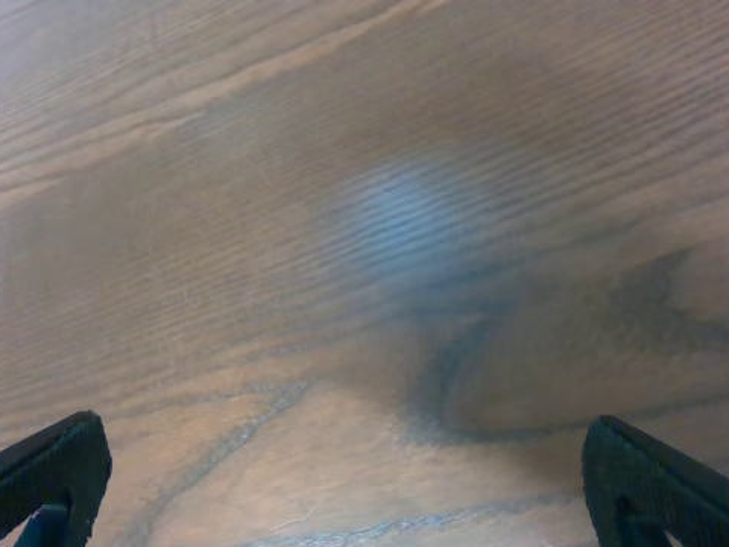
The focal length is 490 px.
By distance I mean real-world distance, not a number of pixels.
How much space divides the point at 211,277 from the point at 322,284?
0.062m

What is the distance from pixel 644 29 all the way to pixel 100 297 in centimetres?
30.9

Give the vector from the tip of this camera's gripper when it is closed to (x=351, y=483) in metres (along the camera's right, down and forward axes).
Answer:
(0.000, 0.050, 0.102)

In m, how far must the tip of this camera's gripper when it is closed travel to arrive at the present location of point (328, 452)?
0.116

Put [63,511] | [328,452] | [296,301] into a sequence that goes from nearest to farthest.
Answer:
[63,511]
[328,452]
[296,301]

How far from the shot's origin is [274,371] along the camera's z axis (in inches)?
8.77

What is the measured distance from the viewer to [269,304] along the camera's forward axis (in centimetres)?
23.6

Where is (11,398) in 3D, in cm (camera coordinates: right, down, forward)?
(-19.2, 6.8, 25.6)

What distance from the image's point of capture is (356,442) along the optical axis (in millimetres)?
202

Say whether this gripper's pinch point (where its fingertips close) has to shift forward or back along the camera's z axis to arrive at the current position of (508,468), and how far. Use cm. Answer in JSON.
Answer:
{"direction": "forward", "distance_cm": 9.0}

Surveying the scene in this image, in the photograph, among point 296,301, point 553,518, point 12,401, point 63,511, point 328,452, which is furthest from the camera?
point 12,401

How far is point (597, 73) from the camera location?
0.237 metres

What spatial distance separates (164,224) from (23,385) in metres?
0.116

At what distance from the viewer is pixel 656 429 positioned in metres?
0.178

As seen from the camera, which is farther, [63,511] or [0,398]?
[0,398]

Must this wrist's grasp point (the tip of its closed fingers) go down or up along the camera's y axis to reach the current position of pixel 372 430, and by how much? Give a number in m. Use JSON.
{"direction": "down", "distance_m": 0.030}

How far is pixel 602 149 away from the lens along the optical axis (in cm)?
22.2

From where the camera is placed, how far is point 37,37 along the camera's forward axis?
382mm

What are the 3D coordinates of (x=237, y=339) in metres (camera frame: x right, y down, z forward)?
(-0.061, 0.032, 0.234)

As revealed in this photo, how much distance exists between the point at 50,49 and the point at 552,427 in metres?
0.433

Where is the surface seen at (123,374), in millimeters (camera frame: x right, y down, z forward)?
(-122, 51, 243)

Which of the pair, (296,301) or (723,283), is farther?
(296,301)

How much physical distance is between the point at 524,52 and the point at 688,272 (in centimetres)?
13.3

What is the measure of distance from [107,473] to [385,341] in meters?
0.134

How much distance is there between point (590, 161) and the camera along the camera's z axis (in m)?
0.221

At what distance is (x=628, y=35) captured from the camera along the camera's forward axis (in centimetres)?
24.0
